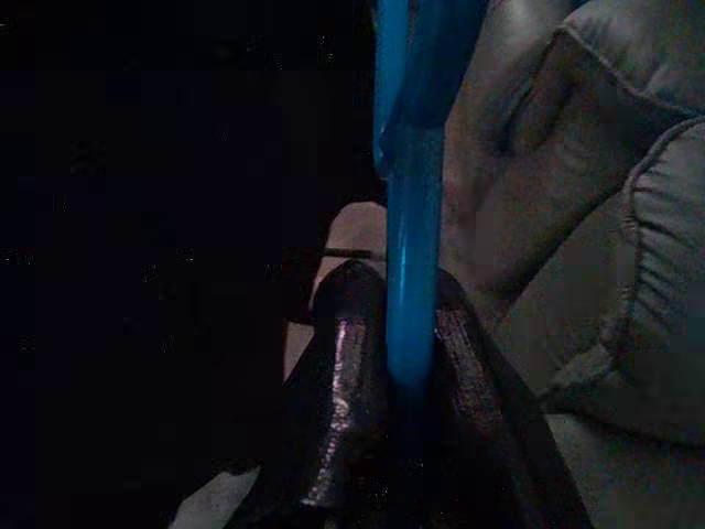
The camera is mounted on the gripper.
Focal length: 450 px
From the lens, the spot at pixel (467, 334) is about 2.7 inches away.
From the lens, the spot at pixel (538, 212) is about 20.7 inches away.
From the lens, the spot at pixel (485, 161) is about 27.9 inches away.
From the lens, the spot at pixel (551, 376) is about 15.1 inches away.
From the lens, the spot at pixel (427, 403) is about 2.7 inches away.
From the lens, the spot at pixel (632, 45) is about 14.4 inches away.
